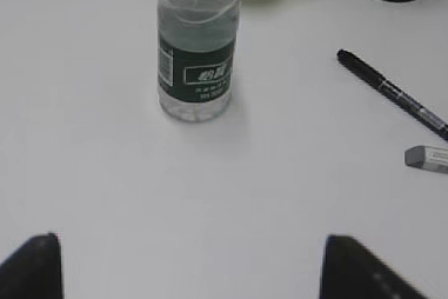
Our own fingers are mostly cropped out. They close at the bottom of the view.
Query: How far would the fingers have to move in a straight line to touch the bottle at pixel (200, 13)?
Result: About 28.4 cm.
